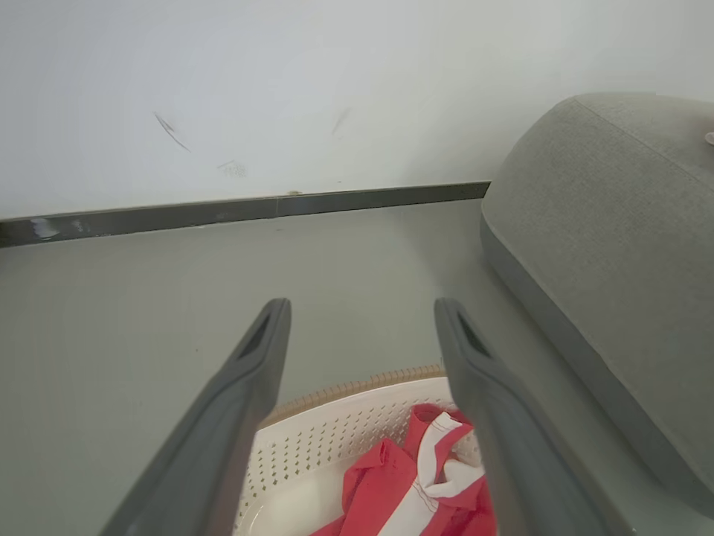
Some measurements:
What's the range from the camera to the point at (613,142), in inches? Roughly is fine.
Around 16in.
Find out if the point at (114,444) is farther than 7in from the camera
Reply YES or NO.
YES.
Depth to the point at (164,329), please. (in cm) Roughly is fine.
Maybe 49cm.
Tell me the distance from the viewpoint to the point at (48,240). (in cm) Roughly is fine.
That's 55cm.
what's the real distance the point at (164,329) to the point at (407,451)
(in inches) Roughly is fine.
Roughly 14in.
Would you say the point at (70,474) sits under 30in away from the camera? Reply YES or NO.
YES.
